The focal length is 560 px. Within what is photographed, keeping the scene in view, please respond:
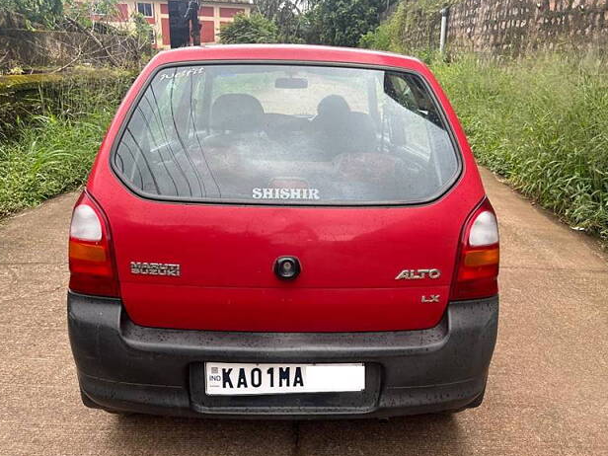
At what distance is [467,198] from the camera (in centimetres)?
194

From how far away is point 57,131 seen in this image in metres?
6.71

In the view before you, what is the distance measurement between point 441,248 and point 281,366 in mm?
659

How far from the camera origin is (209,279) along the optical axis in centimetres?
181

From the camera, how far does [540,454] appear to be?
2.25 m

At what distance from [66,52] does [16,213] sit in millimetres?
4644

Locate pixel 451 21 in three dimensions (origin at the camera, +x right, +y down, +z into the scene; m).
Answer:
(4.16, -5.83, 15.69)

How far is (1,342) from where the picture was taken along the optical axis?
299 cm

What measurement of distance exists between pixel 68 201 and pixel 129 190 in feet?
13.9

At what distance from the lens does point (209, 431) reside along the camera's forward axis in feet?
7.55

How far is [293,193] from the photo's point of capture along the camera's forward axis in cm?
185

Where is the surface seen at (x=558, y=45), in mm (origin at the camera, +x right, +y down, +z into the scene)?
(4050, -2902, 8889)

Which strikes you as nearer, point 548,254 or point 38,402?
point 38,402

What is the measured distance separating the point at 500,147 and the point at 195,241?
6514 millimetres

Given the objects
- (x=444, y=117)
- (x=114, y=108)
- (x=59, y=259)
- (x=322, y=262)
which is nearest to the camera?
(x=322, y=262)

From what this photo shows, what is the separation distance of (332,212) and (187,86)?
32.0 inches

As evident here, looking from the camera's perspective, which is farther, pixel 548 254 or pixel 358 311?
pixel 548 254

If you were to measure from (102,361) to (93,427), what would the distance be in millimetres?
636

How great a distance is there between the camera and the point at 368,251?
1811 millimetres

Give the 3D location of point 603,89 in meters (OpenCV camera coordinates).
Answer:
(3.02, -1.40, 5.62)

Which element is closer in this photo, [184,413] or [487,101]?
[184,413]

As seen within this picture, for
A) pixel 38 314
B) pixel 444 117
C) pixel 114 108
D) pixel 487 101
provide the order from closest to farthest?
pixel 444 117, pixel 38 314, pixel 114 108, pixel 487 101

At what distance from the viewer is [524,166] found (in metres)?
6.21
